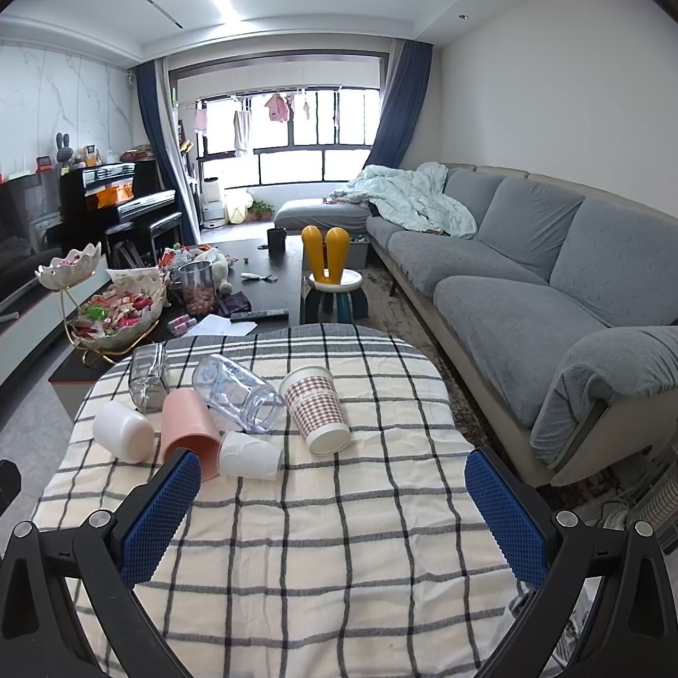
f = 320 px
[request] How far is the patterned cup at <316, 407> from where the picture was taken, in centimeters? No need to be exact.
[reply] 36 cm
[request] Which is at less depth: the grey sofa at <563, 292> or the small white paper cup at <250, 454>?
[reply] The small white paper cup
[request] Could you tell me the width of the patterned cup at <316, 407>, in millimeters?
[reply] 59 mm
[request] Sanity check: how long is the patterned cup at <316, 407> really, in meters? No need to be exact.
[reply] 0.11 m
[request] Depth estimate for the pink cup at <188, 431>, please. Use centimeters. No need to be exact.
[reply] 31 cm
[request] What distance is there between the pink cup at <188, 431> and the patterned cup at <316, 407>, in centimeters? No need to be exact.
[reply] 15 cm
